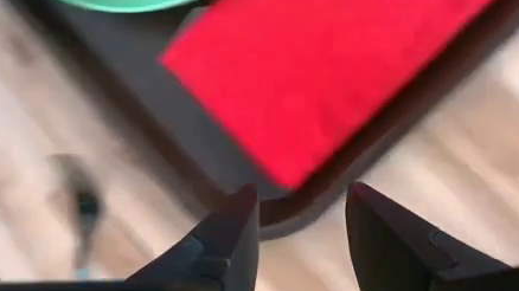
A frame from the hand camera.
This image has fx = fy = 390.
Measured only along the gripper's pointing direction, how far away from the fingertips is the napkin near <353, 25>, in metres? 0.147
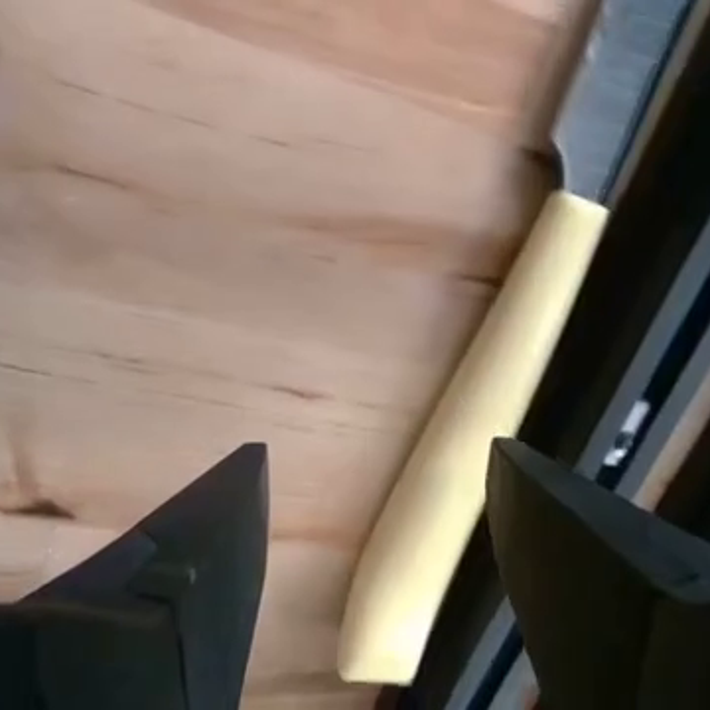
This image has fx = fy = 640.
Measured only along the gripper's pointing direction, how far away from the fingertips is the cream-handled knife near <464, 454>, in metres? 0.023
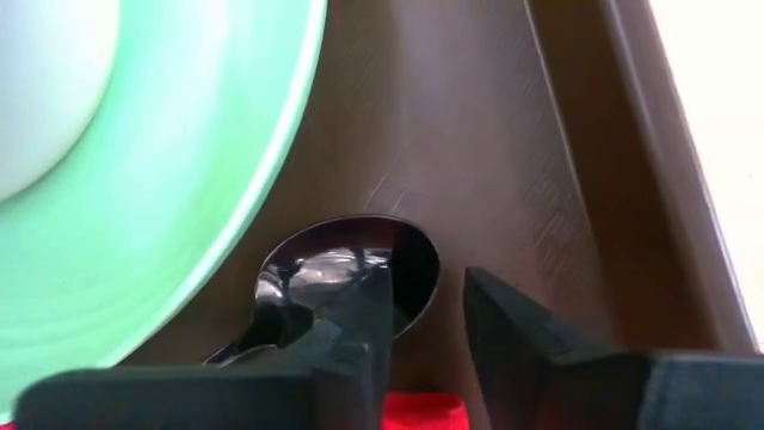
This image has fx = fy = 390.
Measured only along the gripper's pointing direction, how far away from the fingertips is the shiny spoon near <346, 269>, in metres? 0.015
